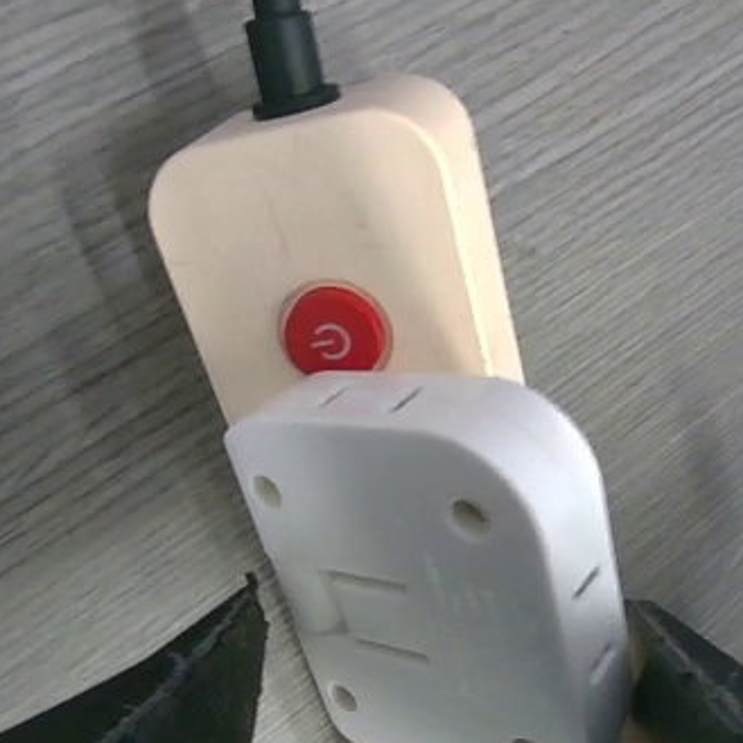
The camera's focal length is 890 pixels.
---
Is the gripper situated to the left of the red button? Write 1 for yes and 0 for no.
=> 0
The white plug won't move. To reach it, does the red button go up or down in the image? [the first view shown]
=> Down
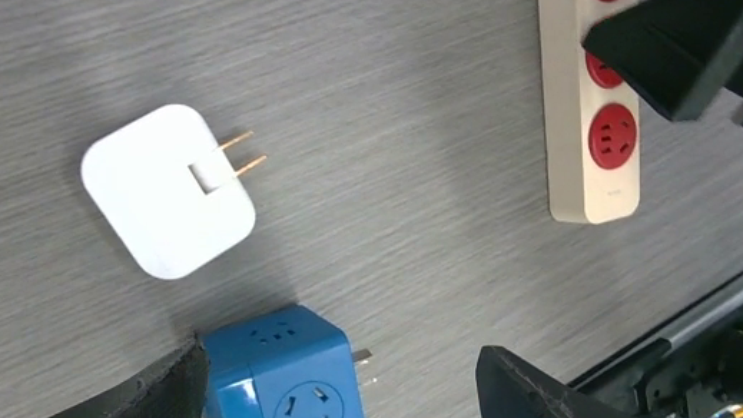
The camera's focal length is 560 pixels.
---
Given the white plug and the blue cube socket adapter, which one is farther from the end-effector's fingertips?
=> The white plug
